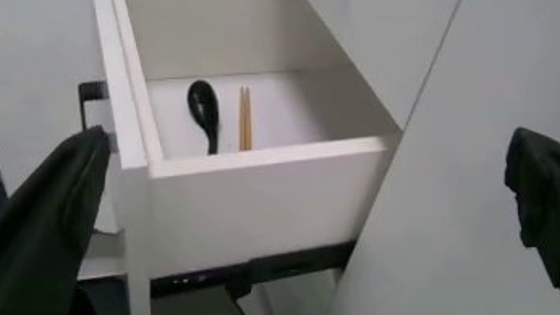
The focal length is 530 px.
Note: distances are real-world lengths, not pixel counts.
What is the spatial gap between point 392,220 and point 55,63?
45.19 inches

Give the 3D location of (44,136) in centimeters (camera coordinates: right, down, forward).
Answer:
(-52.1, -4.5, 114.4)

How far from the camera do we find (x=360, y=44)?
0.45 metres

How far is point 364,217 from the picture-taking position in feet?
1.68

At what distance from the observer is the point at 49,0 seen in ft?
4.98

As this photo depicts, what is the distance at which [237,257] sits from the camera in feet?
1.62

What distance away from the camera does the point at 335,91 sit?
696 millimetres

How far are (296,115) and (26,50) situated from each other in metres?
1.00

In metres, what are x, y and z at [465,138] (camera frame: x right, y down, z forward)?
(0.118, -0.012, 0.338)

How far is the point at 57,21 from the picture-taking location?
1.45 meters

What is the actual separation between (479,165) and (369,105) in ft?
1.19

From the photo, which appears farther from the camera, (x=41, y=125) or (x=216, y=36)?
(x=41, y=125)

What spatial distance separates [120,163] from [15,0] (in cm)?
141.3

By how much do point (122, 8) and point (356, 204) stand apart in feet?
1.06

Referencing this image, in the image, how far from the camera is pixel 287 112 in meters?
0.66

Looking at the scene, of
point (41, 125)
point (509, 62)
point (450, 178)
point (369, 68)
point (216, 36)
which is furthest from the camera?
point (41, 125)

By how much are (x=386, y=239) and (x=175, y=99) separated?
34.1 cm

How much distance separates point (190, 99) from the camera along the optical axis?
64.9 centimetres

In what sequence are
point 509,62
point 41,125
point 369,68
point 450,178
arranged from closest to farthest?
point 509,62
point 450,178
point 369,68
point 41,125

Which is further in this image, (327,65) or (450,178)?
(327,65)

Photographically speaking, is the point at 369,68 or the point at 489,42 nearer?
the point at 489,42

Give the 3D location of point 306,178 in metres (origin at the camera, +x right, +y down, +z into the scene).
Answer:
(0.021, 0.018, 0.444)

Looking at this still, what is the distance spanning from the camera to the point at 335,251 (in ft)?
1.75
